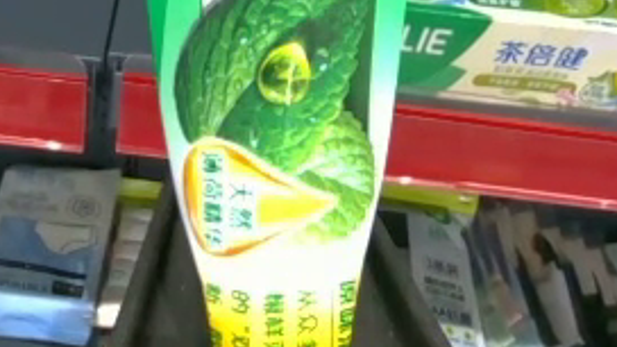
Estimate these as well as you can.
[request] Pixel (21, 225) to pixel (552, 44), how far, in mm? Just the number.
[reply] 534
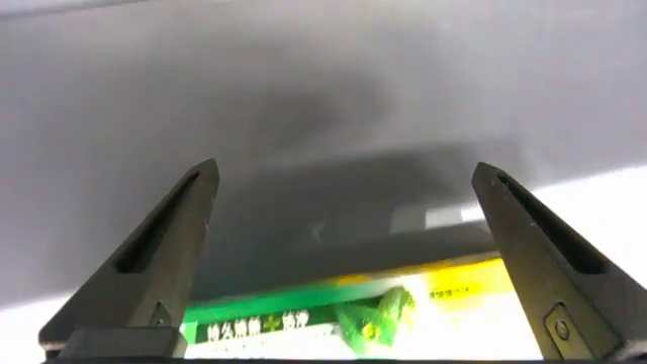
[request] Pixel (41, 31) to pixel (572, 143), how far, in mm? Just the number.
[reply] 282
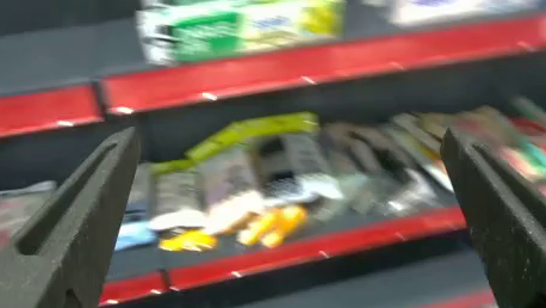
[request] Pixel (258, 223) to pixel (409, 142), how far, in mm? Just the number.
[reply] 419
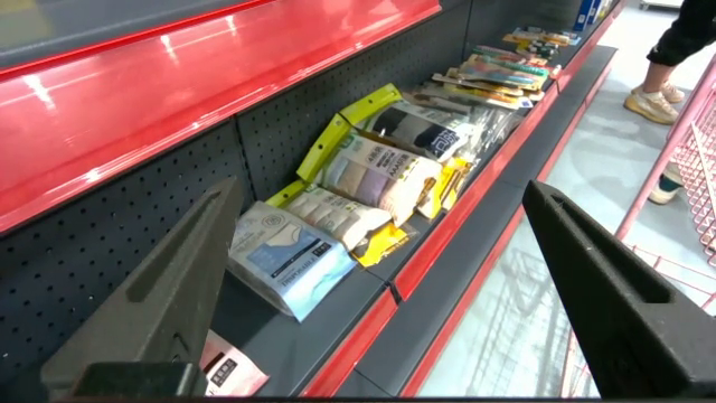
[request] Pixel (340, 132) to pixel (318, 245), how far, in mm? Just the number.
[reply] 273
